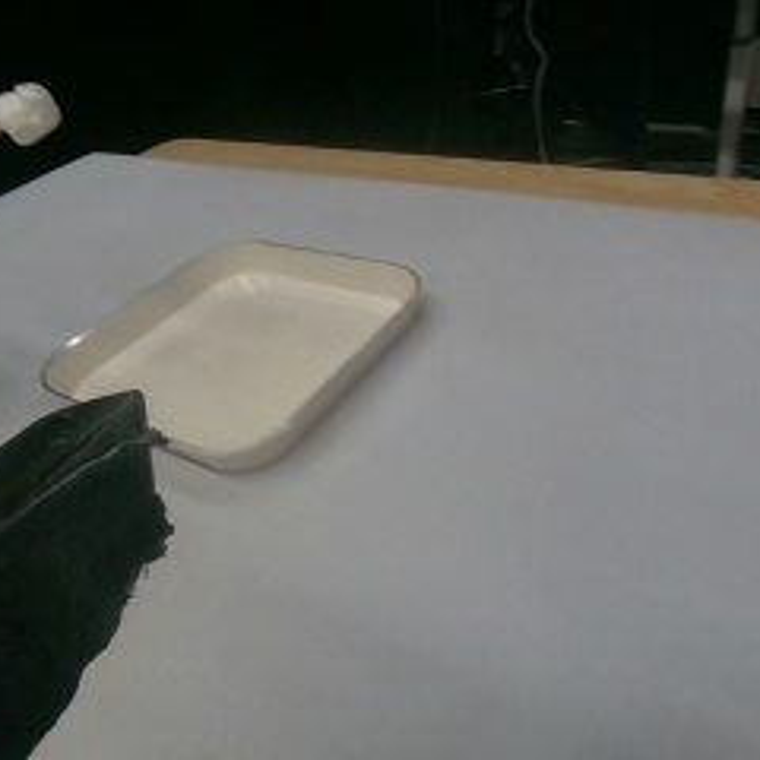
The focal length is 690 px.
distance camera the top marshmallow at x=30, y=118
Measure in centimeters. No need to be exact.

Around 27 centimeters

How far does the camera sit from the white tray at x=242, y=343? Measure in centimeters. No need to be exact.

Around 35 centimeters

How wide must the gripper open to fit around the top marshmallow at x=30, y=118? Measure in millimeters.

Around 22 millimeters

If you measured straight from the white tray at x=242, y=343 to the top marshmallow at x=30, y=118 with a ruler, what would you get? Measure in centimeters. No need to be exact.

Around 14 centimeters

